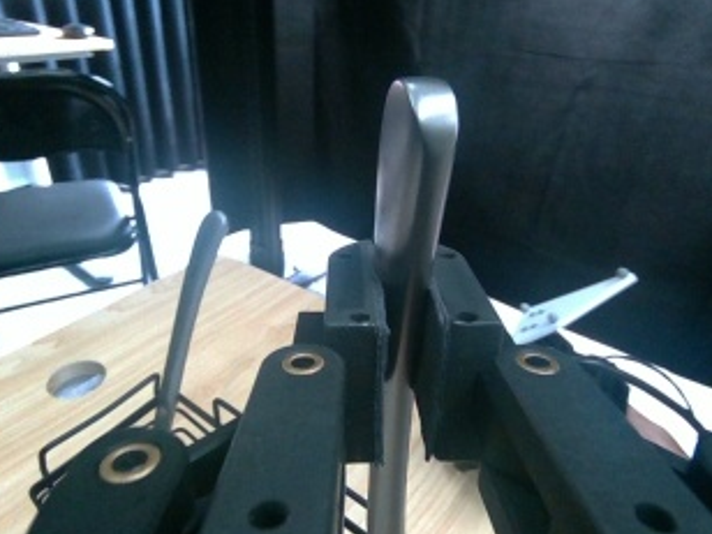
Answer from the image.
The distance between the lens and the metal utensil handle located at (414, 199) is 0.082 m.
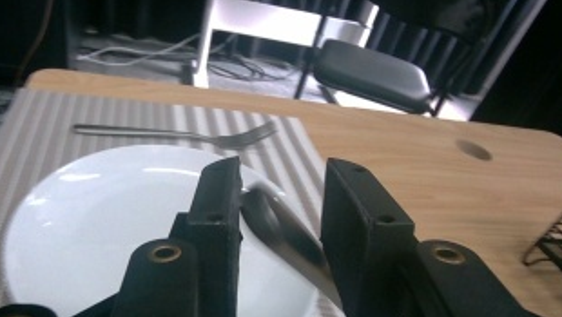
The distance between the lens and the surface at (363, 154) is 0.463 m.
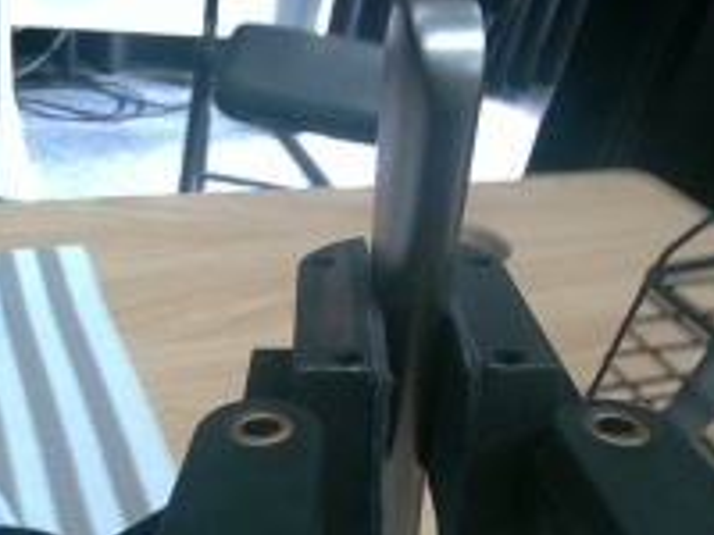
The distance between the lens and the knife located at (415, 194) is 0.082 m.
